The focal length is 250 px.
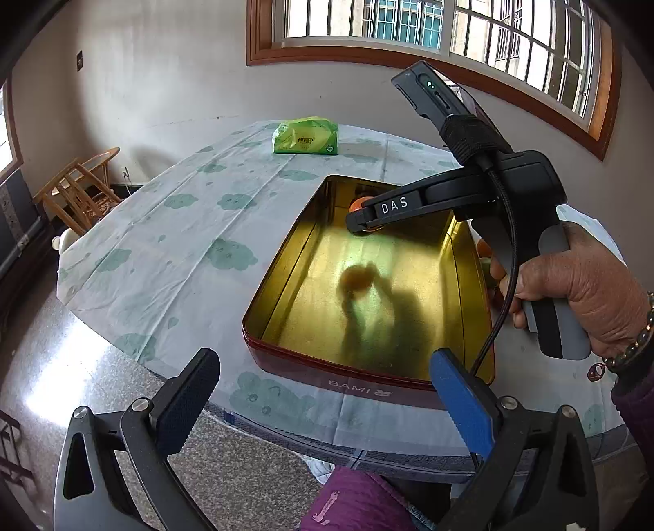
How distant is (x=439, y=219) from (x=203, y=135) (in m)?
1.250

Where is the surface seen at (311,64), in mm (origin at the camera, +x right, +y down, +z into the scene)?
(-52, -799, 688)

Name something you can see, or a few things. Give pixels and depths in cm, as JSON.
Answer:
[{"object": "tin", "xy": [282, 261], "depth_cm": 20.9}]

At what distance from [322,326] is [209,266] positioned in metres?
0.140

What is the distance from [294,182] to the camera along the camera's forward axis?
0.380 m

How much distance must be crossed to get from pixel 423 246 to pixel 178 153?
1467 millimetres

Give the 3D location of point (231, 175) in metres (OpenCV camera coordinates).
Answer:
(-0.168, -0.182, 0.400)

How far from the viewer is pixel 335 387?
165 millimetres

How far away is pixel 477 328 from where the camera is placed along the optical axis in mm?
177

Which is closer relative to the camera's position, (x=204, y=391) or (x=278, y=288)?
(x=204, y=391)

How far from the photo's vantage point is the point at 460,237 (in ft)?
0.855

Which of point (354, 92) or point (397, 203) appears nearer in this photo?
point (397, 203)

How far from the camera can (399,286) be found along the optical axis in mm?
244

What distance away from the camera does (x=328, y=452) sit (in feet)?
0.503

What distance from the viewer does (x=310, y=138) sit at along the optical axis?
1.470 ft

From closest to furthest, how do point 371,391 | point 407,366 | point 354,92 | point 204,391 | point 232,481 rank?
point 204,391, point 371,391, point 407,366, point 232,481, point 354,92

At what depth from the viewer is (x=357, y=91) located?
28.65 inches

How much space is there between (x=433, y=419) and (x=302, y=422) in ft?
0.322
